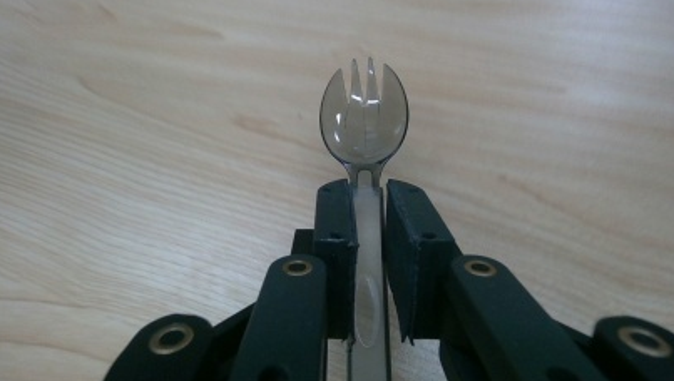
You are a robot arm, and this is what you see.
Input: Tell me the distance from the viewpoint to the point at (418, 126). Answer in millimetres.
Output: 158 millimetres
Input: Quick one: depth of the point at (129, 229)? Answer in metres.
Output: 0.140 metres
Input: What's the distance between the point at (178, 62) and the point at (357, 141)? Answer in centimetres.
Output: 13.3 centimetres
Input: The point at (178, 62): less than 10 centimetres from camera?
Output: Nope
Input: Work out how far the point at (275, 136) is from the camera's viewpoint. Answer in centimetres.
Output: 15.9 centimetres
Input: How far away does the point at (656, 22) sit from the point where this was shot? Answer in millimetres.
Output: 184 millimetres
